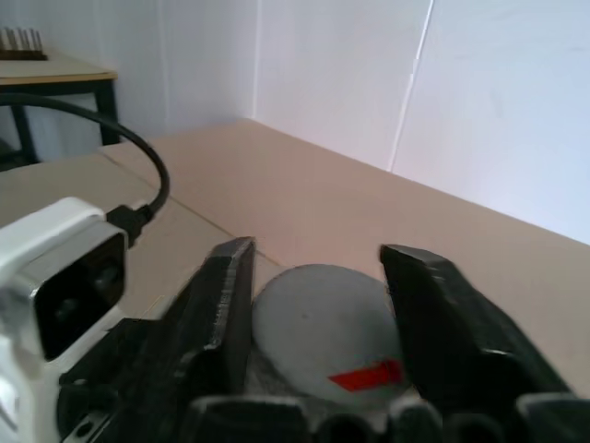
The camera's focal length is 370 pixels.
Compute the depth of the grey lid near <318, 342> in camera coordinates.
8.4 cm.
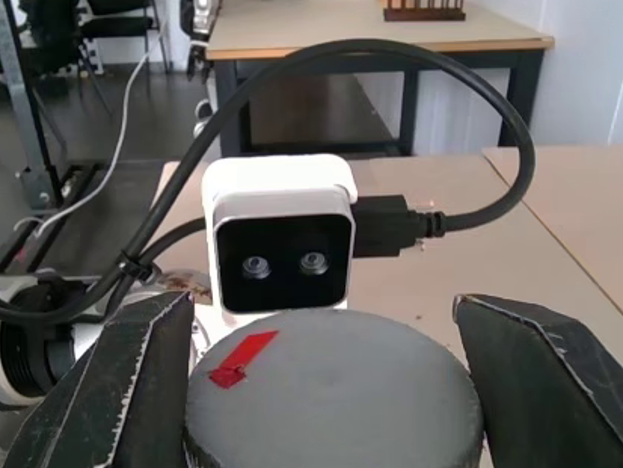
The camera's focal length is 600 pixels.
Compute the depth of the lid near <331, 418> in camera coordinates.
8.6 cm.
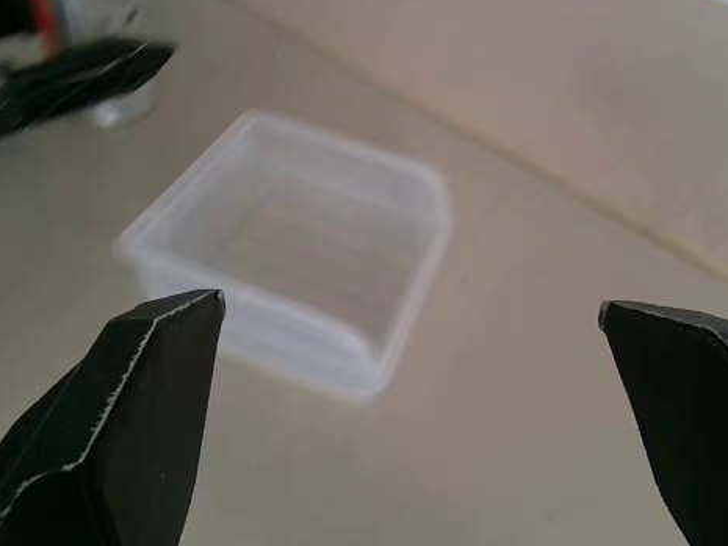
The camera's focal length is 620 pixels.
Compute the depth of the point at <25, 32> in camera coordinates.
27.2 cm.
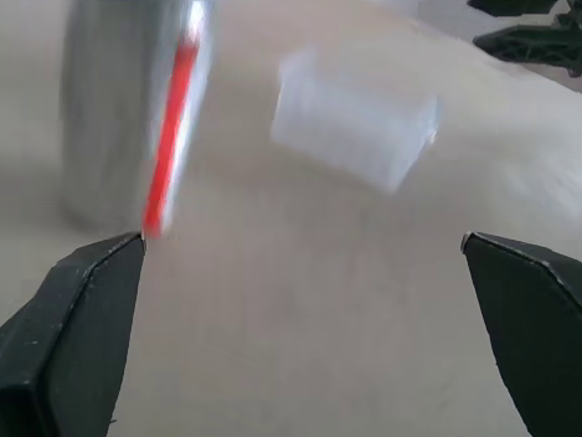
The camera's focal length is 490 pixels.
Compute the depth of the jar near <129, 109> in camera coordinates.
17.2 cm.
